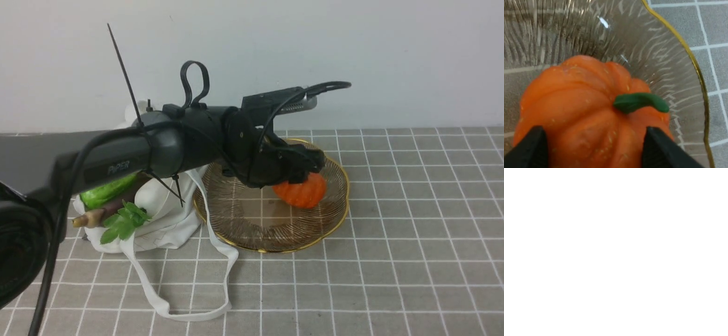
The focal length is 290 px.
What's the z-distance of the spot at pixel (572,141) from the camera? approx. 10.7 centimeters
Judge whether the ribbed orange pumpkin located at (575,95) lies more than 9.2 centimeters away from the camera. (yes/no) yes
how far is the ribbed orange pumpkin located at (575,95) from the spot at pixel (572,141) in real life approx. 1.9 centimeters
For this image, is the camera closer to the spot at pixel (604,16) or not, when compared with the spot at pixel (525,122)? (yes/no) no
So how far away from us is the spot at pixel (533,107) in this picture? approx. 11.8 centimeters
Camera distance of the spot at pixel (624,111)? approx. 12.6 centimeters
